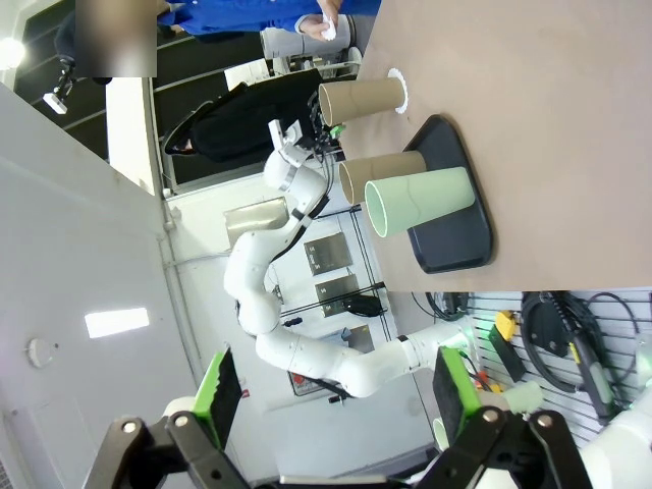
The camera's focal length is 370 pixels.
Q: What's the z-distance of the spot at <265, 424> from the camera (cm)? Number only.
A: 397
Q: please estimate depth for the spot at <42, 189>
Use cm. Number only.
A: 180
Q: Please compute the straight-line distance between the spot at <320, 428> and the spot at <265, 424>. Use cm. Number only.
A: 64
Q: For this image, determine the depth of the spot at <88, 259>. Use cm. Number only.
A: 226
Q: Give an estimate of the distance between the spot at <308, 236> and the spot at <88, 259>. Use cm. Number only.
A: 254
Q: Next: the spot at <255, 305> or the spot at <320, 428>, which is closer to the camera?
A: spot at <255, 305>
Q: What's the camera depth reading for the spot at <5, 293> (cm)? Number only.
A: 132
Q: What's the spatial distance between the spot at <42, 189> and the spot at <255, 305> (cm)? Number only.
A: 188
